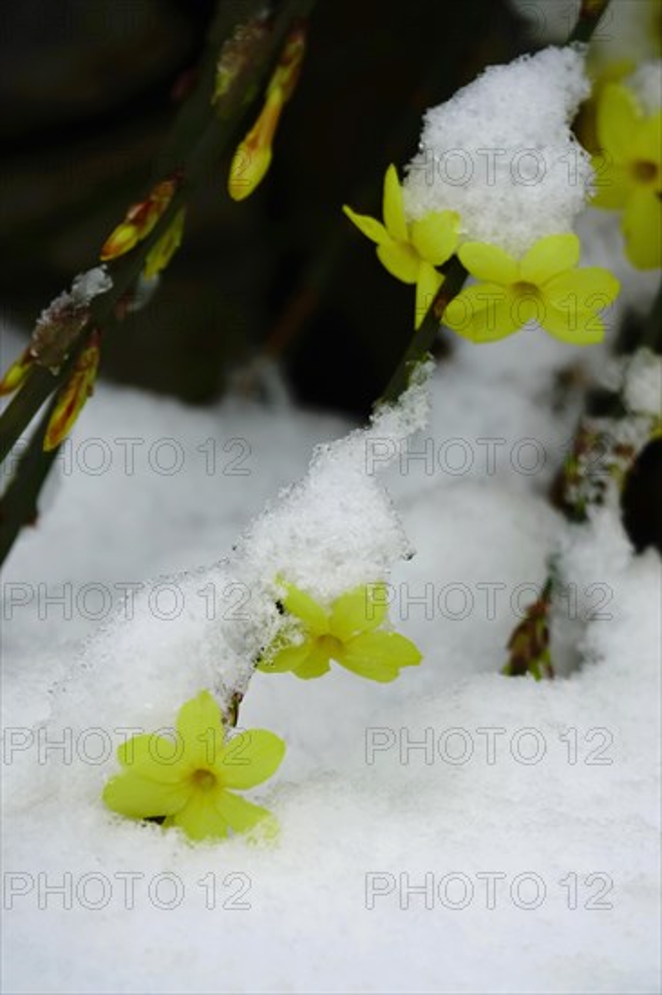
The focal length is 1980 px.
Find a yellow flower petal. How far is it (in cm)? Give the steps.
Location: (145, 796)
Endpoints: (104, 793), (187, 798)
Apparent span = sqrt((187 - 104)**2 + (798 - 793)**2) = 83 px
True span ~ 1.1 cm
Depth = focal length * true span / apparent span = 1980 * 1.1 / 83 = 26.2 cm
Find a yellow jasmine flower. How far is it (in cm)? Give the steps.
Location: (194, 775)
Endpoints: (104, 791), (281, 758)
Apparent span = sqrt((281 - 104)**2 + (791 - 758)**2) = 180 px
True span ~ 2.2 cm
Depth = focal length * true span / apparent span = 1980 * 2.2 / 180 = 24.2 cm
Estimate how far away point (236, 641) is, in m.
0.254
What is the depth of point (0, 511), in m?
0.285
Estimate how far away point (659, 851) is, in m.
0.259
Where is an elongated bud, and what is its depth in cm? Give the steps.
Location: (266, 122)
Endpoints: (236, 199), (302, 26)
Apparent span = sqrt((302 - 236)**2 + (199 - 26)**2) = 185 px
True span ~ 2.5 cm
Depth = focal length * true span / apparent span = 1980 * 2.5 / 185 = 26.8 cm
